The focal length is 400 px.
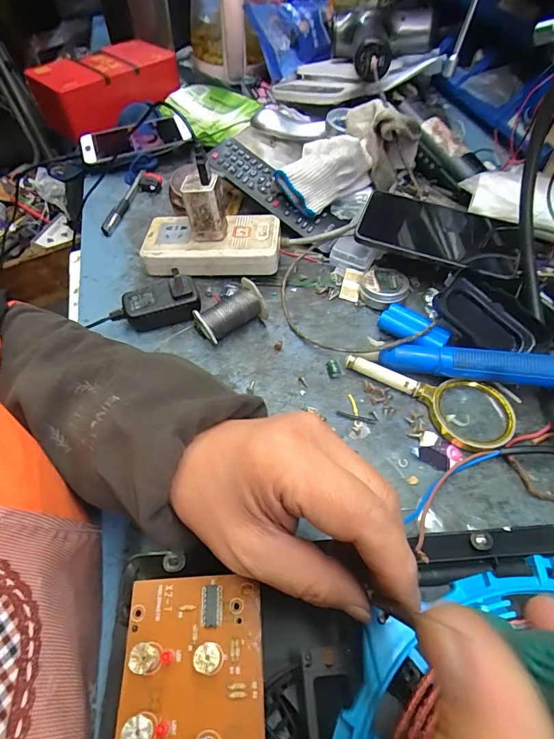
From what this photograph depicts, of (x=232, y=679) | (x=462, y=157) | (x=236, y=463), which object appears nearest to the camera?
(x=236, y=463)

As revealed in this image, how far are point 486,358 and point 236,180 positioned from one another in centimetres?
35.0

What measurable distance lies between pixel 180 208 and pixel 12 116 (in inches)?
58.28

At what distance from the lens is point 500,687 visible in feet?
0.23

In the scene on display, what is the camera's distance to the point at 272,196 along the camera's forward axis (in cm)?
48.3

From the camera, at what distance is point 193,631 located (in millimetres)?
209

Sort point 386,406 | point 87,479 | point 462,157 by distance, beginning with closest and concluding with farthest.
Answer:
point 87,479, point 386,406, point 462,157

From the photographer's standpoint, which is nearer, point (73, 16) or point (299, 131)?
point (299, 131)

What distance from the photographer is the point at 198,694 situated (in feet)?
0.64

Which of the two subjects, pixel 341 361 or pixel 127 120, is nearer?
pixel 341 361

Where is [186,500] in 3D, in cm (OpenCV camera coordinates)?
(-4.5, 6.5, 20.0)

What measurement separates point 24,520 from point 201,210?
0.32m

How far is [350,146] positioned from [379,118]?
0.04m

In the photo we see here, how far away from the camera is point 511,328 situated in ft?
1.28

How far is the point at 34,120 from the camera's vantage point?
143.7cm

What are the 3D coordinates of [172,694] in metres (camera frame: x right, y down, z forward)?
(-0.051, 0.157, 0.196)

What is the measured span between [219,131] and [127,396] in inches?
19.32

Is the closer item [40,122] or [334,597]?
[334,597]

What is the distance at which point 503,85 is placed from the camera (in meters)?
0.62

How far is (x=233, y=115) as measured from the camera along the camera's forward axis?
584 mm

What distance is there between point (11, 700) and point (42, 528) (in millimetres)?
65

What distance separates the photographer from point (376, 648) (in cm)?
20.6

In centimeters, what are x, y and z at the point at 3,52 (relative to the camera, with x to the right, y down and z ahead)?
(-91.4, -106.0, 135.4)
